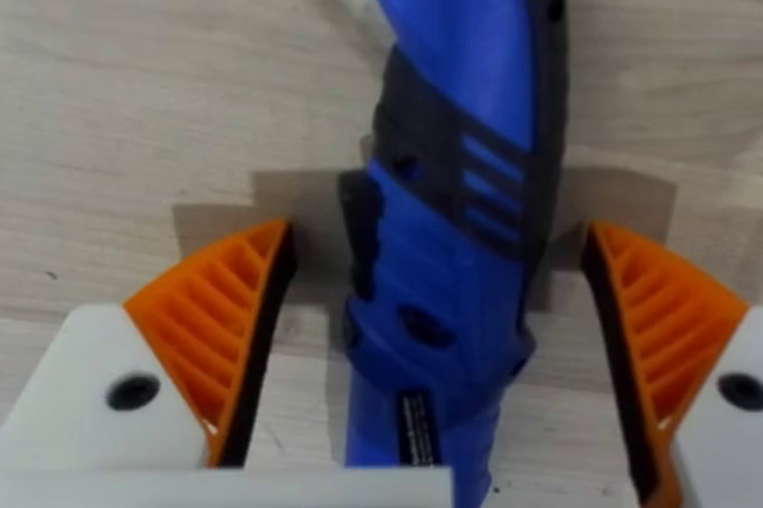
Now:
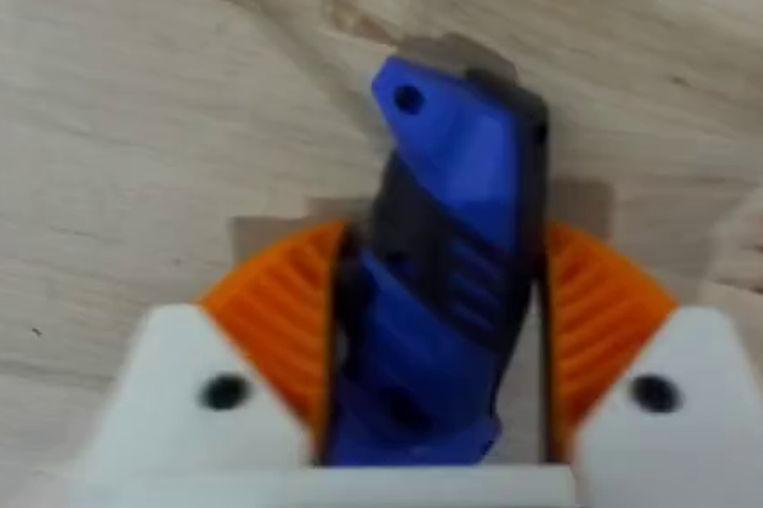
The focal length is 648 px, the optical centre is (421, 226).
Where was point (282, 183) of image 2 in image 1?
[283, 97]
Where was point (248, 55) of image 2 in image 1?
out of view
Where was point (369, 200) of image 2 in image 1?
[373, 106]
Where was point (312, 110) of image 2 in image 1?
[307, 12]
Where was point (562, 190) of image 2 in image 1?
[588, 81]
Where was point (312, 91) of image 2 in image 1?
out of view
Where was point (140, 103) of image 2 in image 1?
[123, 19]
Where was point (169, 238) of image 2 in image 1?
[172, 166]
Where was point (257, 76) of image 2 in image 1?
out of view
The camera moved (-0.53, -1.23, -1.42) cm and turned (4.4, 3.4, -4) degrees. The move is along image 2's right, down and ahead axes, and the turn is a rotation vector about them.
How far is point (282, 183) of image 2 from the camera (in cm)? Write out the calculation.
In image 1: (283, 97)
Lens distortion: small
Without the rotation = (283, 97) rotated by (-4.4, -3.4, 4) degrees = (252, 136)
Disparity in y = 136 − 183 = -47 px
Pixels from centre = 136 − 226 = -90 px
Depth = (focal length × move down − pixels from centre × move ahead) ÷ disparity = (648 × (-1.23) − (-90) × (-1.42)) ÷ (-47) = (-797.04 − 127.8) ÷ (-47) = -924.84 ÷ (-47) = 19.7 cm
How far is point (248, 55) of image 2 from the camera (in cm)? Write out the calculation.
In image 1: out of view, so can't triangulate
Estimated depth ≈ 18.1 cm
